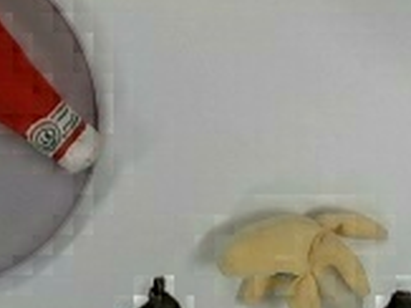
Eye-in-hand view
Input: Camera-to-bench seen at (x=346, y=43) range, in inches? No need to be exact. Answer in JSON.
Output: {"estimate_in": 22}
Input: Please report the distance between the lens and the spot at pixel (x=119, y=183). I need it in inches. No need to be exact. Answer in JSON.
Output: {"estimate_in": 21}
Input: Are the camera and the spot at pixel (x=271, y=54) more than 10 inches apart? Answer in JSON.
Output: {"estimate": true}
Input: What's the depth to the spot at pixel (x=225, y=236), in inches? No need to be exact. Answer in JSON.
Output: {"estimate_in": 22}
